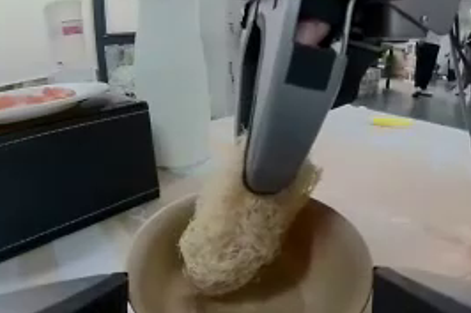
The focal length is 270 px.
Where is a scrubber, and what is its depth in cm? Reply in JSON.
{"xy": [223, 227], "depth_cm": 13.8}
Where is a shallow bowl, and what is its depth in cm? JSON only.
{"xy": [296, 306], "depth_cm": 13.5}
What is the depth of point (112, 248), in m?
0.183
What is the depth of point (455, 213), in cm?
22.0
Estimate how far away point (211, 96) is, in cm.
256.3
